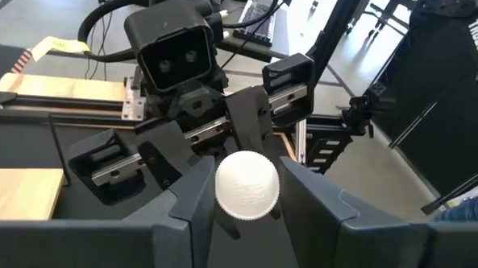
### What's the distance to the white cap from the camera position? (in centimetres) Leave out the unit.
9.5

